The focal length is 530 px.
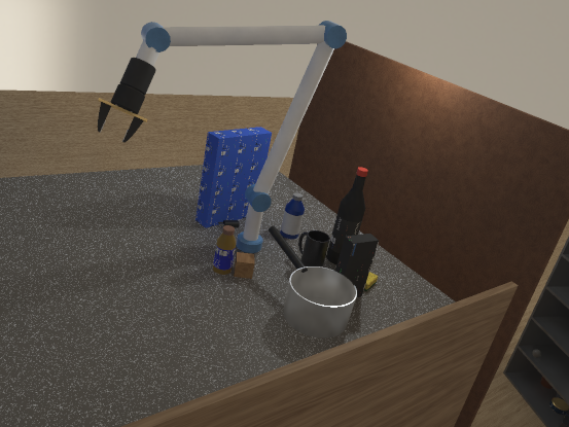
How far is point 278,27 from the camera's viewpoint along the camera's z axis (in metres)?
1.319

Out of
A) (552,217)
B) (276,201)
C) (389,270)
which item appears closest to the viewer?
(552,217)

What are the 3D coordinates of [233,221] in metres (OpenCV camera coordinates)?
(-0.158, 0.025, 1.668)

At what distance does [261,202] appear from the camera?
148.8 cm

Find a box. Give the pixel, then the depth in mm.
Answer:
[357, 258], 1376 mm

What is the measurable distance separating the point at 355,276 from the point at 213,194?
0.495 metres

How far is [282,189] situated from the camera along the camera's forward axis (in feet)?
6.585

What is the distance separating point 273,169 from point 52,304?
2.061ft

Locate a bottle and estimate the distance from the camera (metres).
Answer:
(224, 251), 1.403 metres

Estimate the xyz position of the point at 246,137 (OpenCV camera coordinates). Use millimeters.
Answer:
(-111, -226, 1584)

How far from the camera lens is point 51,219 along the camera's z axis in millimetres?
1521

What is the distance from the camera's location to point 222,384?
1089 mm

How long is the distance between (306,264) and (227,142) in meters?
0.417

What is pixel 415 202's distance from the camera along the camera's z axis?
1.809 m

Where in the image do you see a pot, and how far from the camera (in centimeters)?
(317, 291), 140.8 centimeters

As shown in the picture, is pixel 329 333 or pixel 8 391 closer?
pixel 8 391

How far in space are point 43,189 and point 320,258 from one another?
86.8 cm

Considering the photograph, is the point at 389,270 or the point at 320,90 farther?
the point at 320,90

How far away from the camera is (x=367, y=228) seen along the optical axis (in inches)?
79.25

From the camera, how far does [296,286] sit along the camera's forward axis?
1.376m
